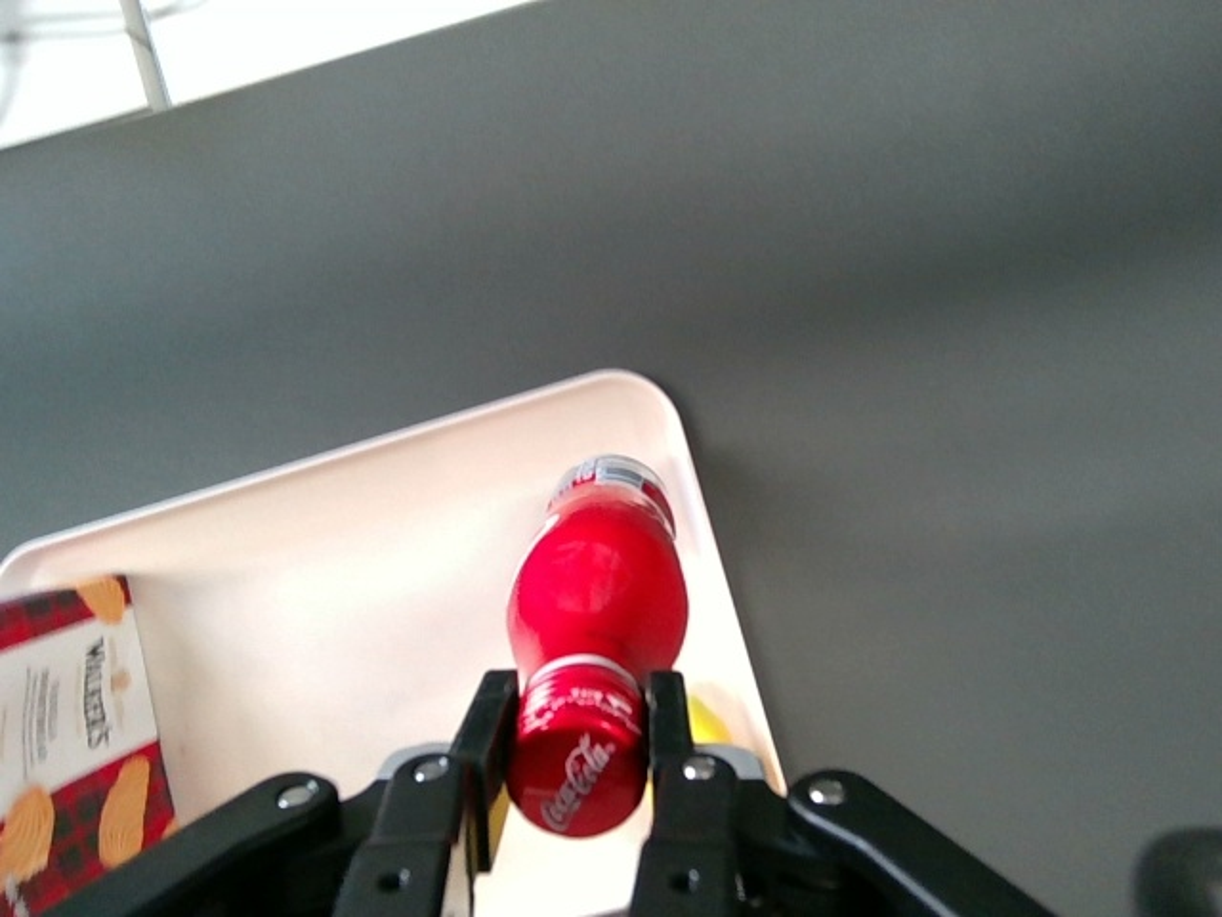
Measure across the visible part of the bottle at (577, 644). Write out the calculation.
True size ~ 4.1 cm
Opposite edges: (512, 644), (680, 646)
Apparent size = sqrt((680 - 512)**2 + (646 - 644)**2) = 168 px
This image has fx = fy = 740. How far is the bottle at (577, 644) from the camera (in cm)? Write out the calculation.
Depth = focal length * true size / apparent size = 740 * 4.1 / 168 = 18.1 cm
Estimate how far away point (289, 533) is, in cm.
37.7
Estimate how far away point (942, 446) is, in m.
0.364
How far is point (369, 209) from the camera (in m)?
0.374
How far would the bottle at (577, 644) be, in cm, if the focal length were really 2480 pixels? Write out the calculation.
Depth = focal length * true size / apparent size = 2480 * 4.1 / 168 = 60.5 cm
